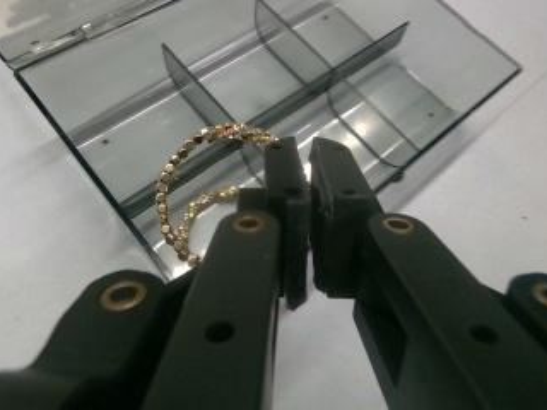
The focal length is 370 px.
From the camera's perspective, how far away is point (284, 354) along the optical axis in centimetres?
15.3

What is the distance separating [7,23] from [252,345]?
234 millimetres

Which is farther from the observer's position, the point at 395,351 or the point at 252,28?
the point at 252,28

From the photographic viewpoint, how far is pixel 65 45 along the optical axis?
0.481 ft

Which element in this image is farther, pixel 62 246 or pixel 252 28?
pixel 252 28

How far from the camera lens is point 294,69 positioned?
20.8cm

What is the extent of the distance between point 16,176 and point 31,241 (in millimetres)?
34

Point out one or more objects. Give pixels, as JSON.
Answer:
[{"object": "gold beaded bracelet", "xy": [190, 183]}]

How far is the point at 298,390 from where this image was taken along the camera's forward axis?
0.149 metres

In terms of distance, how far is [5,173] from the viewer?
0.170 metres

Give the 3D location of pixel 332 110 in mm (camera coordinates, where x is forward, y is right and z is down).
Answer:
(201, 32, -52)

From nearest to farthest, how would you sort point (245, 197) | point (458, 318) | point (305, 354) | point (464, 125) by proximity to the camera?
1. point (458, 318)
2. point (245, 197)
3. point (305, 354)
4. point (464, 125)

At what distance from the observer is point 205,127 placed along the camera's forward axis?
19.1cm

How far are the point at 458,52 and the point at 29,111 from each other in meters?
0.221

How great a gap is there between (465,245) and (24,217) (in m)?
0.206

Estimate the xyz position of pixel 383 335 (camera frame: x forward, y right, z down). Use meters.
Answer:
(0.076, 0.023, 0.027)

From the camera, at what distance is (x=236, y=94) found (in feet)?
0.657

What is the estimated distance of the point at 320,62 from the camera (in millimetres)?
191
